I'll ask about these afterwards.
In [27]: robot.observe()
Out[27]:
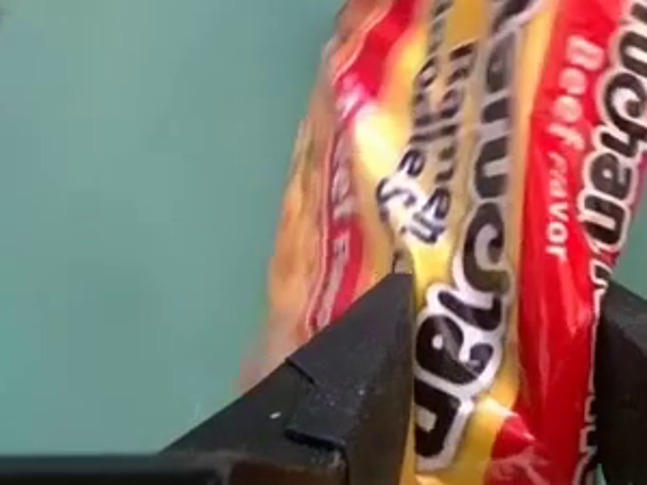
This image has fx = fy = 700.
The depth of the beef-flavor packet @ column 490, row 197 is 96 mm.
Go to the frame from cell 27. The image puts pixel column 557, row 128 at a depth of 91 mm.
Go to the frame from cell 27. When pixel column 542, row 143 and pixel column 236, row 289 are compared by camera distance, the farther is pixel column 236, row 289.
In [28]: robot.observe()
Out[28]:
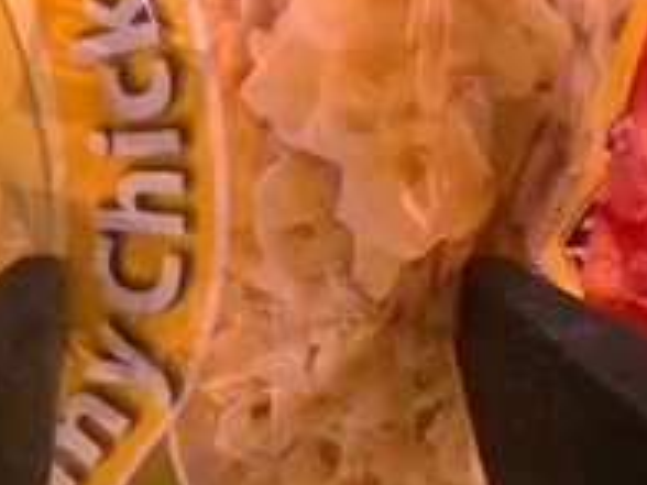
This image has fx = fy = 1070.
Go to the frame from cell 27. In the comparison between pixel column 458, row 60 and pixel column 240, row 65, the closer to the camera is pixel column 458, row 60.
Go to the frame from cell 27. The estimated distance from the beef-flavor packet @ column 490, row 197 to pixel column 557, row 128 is 13 mm.
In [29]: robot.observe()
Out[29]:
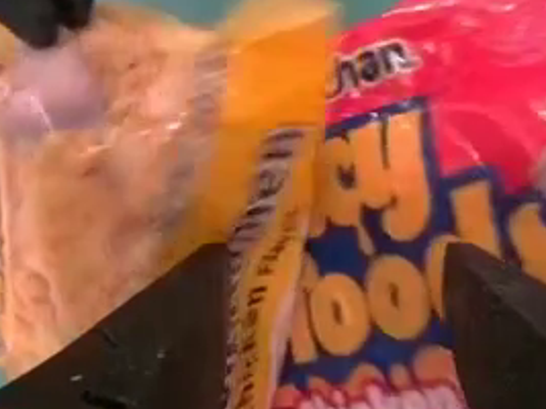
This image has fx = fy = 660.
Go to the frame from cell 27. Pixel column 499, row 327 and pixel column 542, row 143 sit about 25 mm from each other.
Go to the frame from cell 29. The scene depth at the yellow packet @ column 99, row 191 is 112 mm.
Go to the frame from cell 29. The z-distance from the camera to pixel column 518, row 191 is 106 mm.
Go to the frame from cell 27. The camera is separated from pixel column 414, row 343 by 97 mm.
